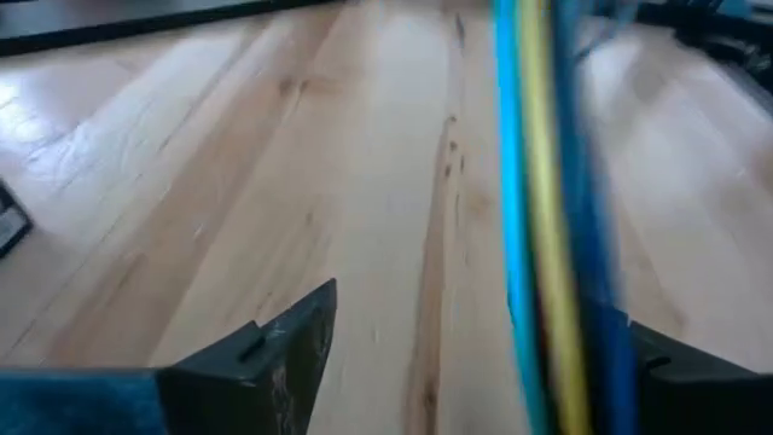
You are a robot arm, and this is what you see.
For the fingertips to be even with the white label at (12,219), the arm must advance 3.2 cm.
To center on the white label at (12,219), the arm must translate left.
